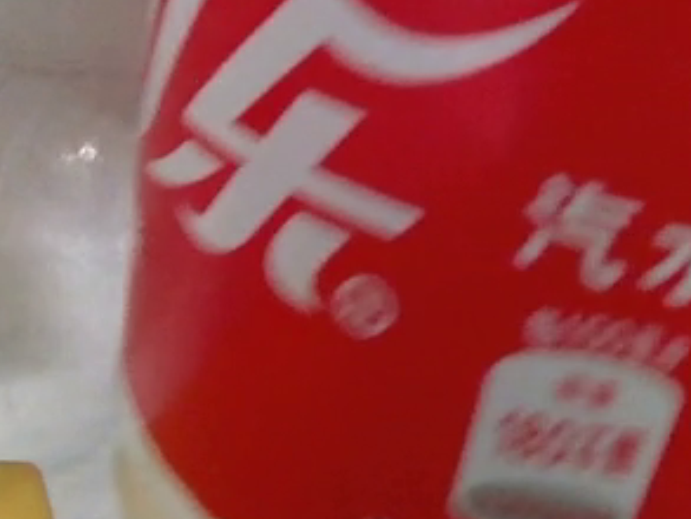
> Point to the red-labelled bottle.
[567, 300]
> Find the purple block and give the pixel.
Not in the image
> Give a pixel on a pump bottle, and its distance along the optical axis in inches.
No pump bottle visible
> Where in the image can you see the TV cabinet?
No TV cabinet in view
